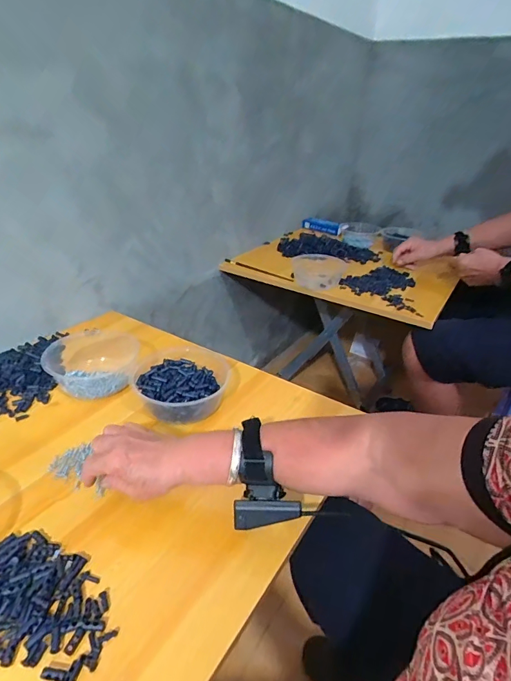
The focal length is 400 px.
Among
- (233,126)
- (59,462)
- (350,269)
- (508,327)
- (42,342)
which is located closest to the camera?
(59,462)

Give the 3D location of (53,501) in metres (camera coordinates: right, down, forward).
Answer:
(-0.225, 0.179, 0.442)

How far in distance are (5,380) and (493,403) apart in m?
0.902

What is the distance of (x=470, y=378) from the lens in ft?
2.742

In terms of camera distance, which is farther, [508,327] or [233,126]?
[233,126]

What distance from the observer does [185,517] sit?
44.0 centimetres

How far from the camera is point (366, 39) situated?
95.1 cm

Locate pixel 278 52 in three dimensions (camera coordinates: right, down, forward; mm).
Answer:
(57, -707, 1004)

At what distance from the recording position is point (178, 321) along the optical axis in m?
0.955

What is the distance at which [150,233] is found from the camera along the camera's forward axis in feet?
2.771

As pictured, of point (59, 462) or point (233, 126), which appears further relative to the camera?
point (233, 126)

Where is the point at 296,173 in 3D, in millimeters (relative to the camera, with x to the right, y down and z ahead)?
(130, -535, 1304)

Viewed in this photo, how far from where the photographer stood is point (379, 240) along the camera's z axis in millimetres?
1153

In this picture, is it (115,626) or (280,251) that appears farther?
(280,251)

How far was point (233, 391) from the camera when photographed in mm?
613

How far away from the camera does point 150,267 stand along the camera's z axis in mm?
866

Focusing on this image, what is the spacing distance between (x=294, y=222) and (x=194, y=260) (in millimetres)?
633

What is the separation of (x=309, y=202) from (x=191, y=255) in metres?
0.654

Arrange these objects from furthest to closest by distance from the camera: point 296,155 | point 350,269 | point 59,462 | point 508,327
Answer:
point 296,155
point 350,269
point 508,327
point 59,462

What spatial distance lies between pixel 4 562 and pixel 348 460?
1.113ft

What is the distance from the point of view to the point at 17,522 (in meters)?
0.419

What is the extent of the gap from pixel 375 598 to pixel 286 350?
0.798 metres
